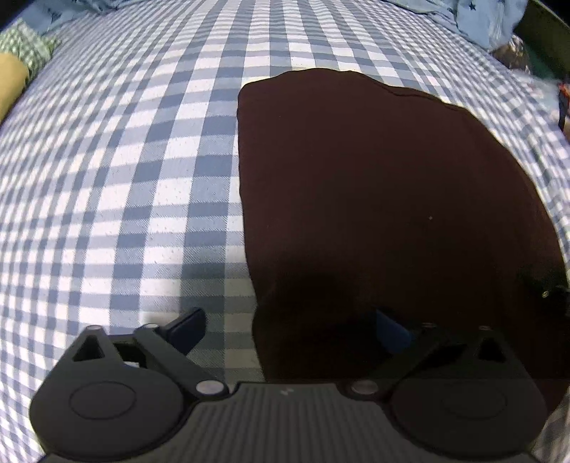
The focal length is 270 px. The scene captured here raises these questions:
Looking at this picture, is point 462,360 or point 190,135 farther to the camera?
point 190,135

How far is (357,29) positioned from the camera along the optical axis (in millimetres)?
354

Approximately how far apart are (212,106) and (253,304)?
20.2cm

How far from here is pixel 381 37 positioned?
1.146 feet

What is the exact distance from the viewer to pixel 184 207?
19.6 centimetres

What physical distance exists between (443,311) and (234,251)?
0.506ft

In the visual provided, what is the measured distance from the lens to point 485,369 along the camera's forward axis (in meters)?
0.056

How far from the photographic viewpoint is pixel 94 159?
20.7 cm

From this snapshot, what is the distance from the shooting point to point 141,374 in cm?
5.9

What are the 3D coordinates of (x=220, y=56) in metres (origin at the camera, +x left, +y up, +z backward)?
(0.091, 0.257, -0.277)

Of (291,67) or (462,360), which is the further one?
(291,67)

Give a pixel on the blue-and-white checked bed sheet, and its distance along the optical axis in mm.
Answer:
[125,178], 201 mm

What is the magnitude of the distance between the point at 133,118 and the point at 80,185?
9.3 cm

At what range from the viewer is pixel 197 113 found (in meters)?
0.233

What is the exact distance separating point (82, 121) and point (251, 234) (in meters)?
0.283

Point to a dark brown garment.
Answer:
(374,199)

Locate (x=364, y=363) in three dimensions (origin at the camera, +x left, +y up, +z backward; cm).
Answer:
(-4.6, -7.0, -14.5)

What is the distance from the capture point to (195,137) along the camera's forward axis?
0.221m

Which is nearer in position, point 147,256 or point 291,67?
point 147,256
